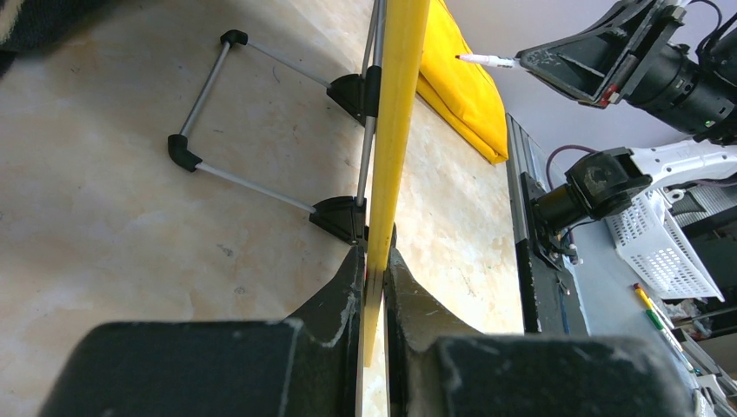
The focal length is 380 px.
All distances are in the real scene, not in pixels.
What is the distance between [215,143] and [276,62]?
133 mm

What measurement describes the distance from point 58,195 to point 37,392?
0.287 feet

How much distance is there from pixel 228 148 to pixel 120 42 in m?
0.096

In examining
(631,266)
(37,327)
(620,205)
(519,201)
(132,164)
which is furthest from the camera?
(631,266)

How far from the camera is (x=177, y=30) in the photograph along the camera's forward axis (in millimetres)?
284

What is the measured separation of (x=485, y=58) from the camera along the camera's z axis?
14.46 inches

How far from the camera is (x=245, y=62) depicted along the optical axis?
319 millimetres

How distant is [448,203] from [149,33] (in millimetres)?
324

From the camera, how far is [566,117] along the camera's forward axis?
31.80 inches

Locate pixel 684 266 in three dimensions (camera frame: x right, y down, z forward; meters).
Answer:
(0.720, 0.134, 0.862)

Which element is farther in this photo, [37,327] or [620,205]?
[620,205]

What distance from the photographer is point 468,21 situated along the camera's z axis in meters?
0.713

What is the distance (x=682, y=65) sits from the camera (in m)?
0.349

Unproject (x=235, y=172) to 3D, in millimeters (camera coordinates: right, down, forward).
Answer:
(-95, -25, 256)

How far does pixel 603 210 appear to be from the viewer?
527 millimetres

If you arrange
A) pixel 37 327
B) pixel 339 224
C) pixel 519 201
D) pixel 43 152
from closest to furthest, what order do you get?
pixel 37 327, pixel 43 152, pixel 339 224, pixel 519 201

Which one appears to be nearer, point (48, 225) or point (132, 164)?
point (48, 225)

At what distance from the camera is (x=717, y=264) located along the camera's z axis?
4.090m

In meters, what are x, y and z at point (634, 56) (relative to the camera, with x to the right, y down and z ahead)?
(0.238, -0.139, 0.339)

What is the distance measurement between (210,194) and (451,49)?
46.8 cm

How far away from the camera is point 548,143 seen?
854 millimetres

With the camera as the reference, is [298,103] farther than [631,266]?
No

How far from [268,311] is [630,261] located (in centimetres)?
93.2
